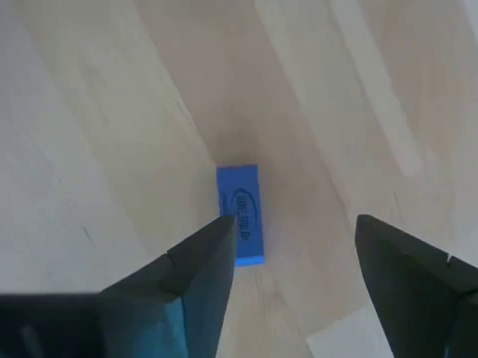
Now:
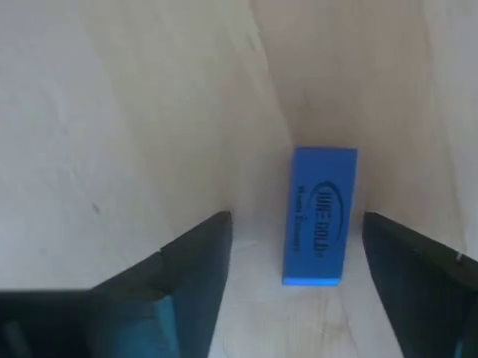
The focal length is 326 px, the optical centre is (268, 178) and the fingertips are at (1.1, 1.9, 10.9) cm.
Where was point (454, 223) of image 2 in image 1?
[337, 207]
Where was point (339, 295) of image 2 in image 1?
[269, 270]
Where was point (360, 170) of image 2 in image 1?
[261, 178]
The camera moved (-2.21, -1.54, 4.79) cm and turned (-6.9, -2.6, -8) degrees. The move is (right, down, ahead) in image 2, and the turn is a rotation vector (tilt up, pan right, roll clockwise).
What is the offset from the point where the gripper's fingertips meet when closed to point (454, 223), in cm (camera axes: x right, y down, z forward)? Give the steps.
Same point in image 1: (337, 207)
Lens distortion: small
With the camera's turn undone = (337, 207) rotated by (6.9, 2.6, 8) degrees = (350, 178)
Shift in x = 350 - 454 = -104 px
Pixels from centre = 350 - 268 = 82 px
Depth = (focal length · move right - pixels from centre · move ahead) / shift = (326 · (-2.21) - 82 · 4.79) / (-104) = (-720.46 - 392.78) / (-104) = -1113.24 / (-104) = 10.7 cm
Right of the camera = (x - centre x) · depth / focal length = (454 - 268) · 10.7 / 326 = 6.1 cm
Down from the camera = (y - centre y) · depth / focal length = (223 - 178) · 10.7 / 326 = 1.5 cm
From the fingertips = (right, down, depth) - fingertips = (6.1, 1.5, 10.7) - (1.1, 1.9, 10.9) = (5.0, -0.4, -0.2) cm
Between the fingers? no
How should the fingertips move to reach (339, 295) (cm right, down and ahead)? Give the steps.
Same point in image 1: (269, 270)
Lens distortion: small
With the camera's turn undone = (269, 270) rotated by (6.9, 2.6, 8) degrees = (274, 229)
Shift in y = 229 - 295 = -66 px
Pixels from centre = 229 - 178 = 51 px
Depth = (focal length · move down - pixels from centre · move ahead) / shift = (326 · (-1.54) - 51 · 4.79) / (-66) = (-502.04 - 244.29) / (-66) = -746.33 / (-66) = 11.3 cm
Right of the camera = (x - centre x) · depth / focal length = (339 - 268) · 11.3 / 326 = 2.5 cm
Down from the camera = (y - centre y) · depth / focal length = (295 - 178) · 11.3 / 326 = 4.1 cm
From the fingertips = (right, down, depth) - fingertips = (2.5, 4.1, 11.3) - (1.1, 1.9, 10.9) = (1.4, 2.2, 0.4) cm
Between the fingers? no
